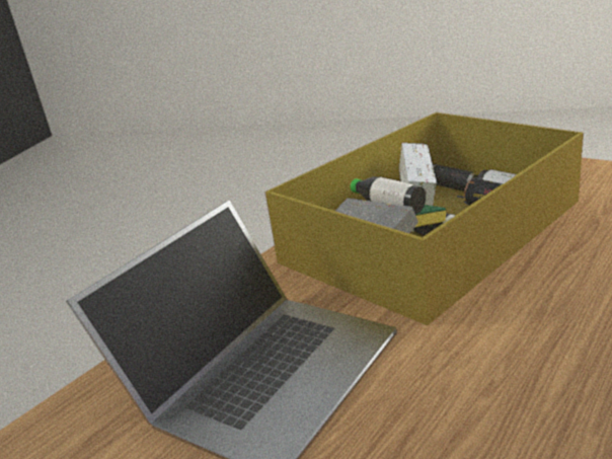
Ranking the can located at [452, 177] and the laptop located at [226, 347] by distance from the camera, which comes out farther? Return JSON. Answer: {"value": "can"}
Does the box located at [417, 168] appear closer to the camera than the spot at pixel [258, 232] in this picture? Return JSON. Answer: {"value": true}
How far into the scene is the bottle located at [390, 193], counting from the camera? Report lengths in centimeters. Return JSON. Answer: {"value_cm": 120.3}
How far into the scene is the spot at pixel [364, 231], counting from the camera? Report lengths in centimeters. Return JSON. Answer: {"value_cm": 107.3}
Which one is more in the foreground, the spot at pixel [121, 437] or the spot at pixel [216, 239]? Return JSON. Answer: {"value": "spot at pixel [121, 437]"}
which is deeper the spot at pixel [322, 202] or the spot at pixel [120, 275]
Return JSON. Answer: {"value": "spot at pixel [322, 202]"}
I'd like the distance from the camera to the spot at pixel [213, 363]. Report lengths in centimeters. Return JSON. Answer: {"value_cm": 101.6}
